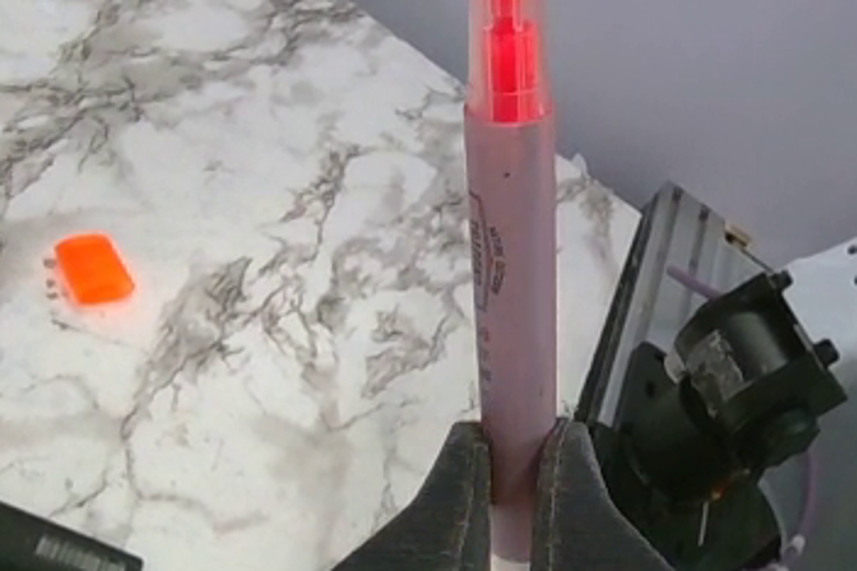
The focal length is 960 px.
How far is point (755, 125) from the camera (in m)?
0.786
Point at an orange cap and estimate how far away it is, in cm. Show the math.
Location: (91, 269)
Edge pixels: (64, 283), (118, 256)
Size in the image = sqrt((118 - 64)^2 + (283 - 256)^2) = 60 px
True size: about 2.7 cm
Depth = focal length * true size / size in the image = 960 * 2.7 / 60 = 43.2 cm
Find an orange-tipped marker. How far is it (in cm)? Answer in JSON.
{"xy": [1, 545], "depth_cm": 34.7}
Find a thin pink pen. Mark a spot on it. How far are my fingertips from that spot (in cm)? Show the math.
Where the fingertips would meet: pixel (526, 445), depth: about 14.9 cm
Thin pink pen: pixel (511, 215), depth: about 12.2 cm
Ahead = object depth - fingertip depth = 12.2 - 14.9 = -2.7 cm
Right of the fingertips: about -0.1 cm
Down from the fingertips: about -3.3 cm
Total distance = sqrt(ahead^2 + right^2 + down^2) = sqrt((-2.7)^2 + (-0.1)^2 + (-3.3)^2) = 4.3 cm
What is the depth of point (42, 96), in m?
0.507
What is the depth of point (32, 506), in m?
0.377
